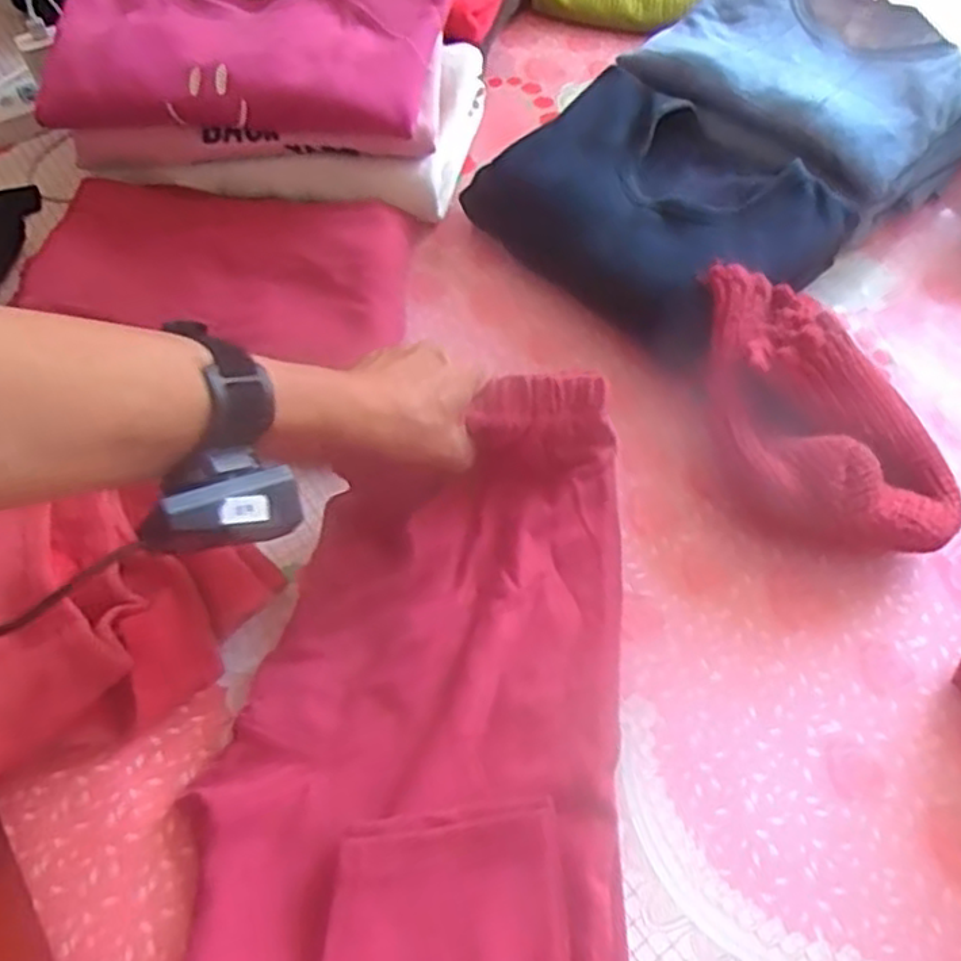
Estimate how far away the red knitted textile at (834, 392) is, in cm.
62.0
